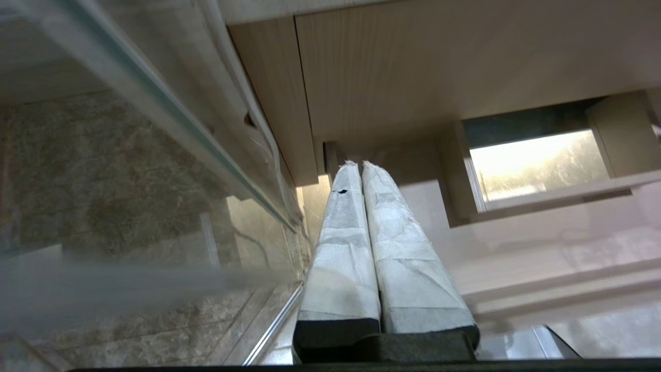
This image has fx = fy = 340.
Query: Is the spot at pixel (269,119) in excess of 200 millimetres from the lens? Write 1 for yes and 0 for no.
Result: 1
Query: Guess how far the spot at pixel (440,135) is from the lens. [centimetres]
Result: 75.7 centimetres
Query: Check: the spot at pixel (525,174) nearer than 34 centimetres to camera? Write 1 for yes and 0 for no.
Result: 0
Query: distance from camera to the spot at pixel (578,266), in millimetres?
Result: 746 millimetres
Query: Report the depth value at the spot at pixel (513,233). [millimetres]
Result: 763 millimetres
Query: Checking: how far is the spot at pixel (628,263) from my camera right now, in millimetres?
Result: 747 millimetres
